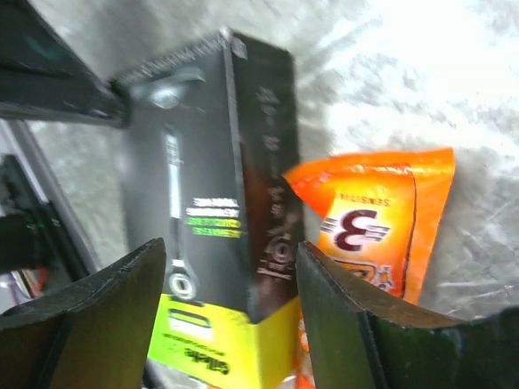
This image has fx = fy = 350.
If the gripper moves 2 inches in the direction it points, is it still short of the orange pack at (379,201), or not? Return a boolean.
false
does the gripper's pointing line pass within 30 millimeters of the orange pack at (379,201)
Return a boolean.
false
